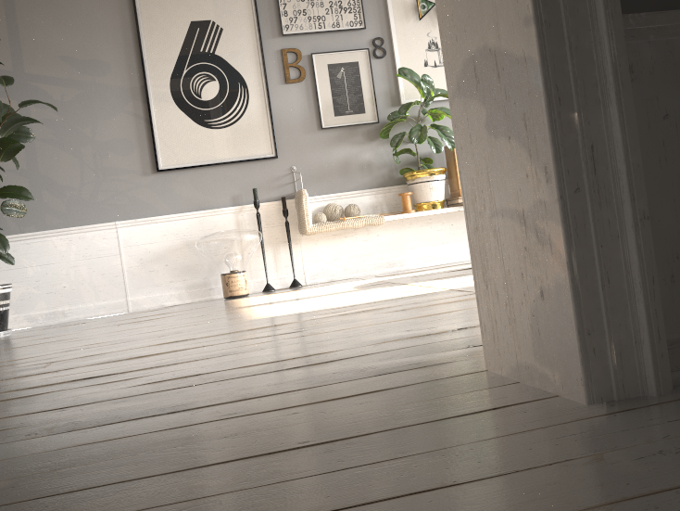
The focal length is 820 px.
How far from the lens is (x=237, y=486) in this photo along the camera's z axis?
110 centimetres

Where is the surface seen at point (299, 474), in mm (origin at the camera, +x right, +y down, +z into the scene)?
(-54, 295, 1116)

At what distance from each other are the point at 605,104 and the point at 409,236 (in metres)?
4.55

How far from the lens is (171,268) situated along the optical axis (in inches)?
215

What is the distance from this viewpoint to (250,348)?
257 cm

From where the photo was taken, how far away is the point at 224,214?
5.54 m

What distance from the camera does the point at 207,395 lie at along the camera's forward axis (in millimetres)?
1808

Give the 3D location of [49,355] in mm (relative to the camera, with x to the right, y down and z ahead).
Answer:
(-1137, 391, 3252)

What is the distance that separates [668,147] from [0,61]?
16.1 ft

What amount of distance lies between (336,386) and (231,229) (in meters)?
3.93

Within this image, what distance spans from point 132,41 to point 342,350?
385cm

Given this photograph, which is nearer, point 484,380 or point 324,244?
point 484,380

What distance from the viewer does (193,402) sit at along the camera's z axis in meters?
1.74

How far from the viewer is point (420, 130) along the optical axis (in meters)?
5.40

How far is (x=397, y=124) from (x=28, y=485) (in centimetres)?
477

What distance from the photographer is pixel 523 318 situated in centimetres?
143

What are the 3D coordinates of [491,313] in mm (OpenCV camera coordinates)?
(294, 113, 1584)

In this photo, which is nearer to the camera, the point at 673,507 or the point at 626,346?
the point at 673,507

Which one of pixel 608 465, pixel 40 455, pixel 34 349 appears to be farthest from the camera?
pixel 34 349

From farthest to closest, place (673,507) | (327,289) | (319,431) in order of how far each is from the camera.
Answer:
(327,289), (319,431), (673,507)

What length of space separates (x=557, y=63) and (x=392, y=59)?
4.66m

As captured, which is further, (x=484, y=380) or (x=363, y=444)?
(x=484, y=380)

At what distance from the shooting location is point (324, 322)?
3.03 m
